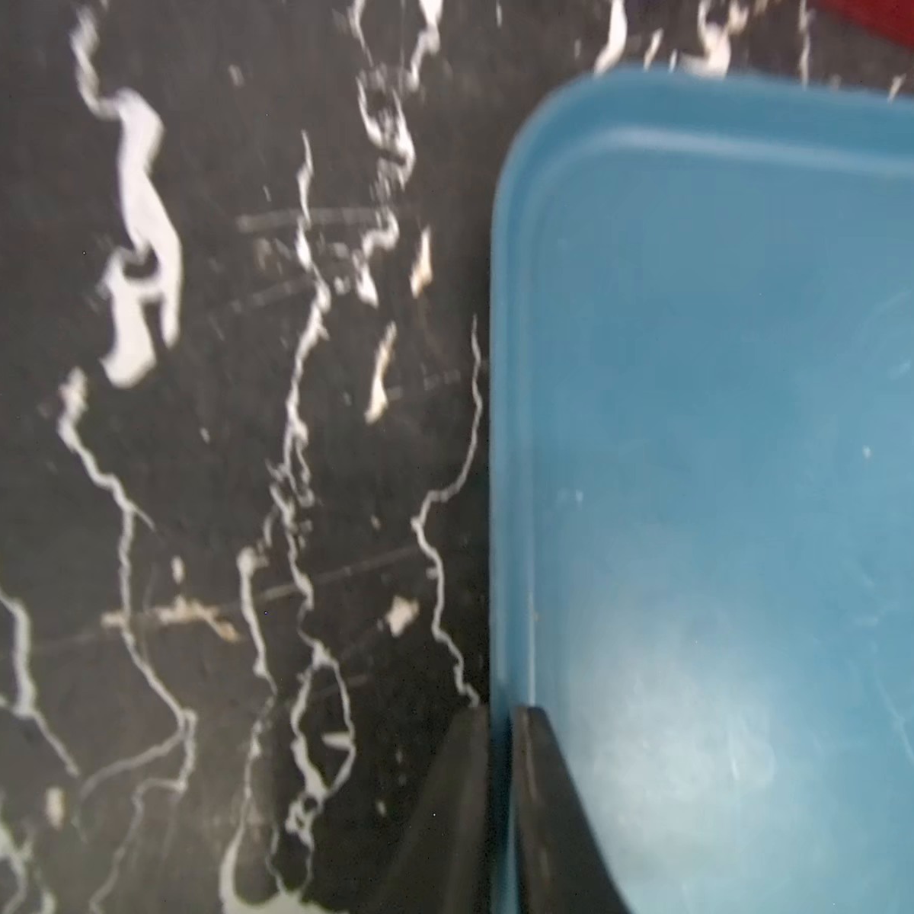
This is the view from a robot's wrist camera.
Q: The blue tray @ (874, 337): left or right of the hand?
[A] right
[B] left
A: A
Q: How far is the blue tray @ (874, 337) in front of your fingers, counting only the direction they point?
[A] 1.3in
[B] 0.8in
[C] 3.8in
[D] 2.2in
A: D
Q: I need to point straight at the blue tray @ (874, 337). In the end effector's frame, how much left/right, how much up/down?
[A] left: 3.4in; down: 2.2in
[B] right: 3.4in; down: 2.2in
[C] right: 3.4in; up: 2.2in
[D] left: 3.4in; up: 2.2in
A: C
